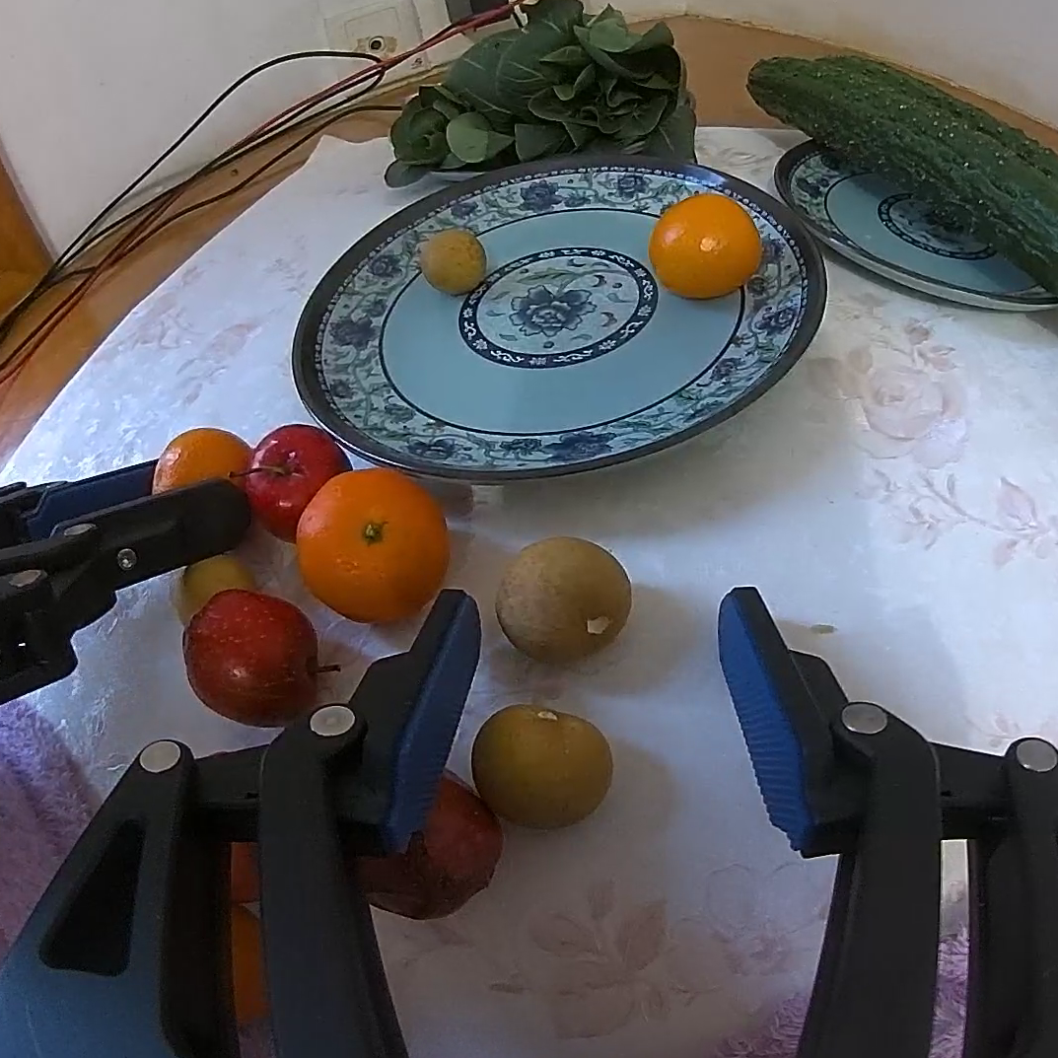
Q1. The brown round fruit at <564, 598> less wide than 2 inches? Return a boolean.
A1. True

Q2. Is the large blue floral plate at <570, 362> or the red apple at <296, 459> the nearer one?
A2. red apple

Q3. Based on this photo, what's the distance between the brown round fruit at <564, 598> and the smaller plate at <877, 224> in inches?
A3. 7.9

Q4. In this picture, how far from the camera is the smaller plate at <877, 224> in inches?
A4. 8.6

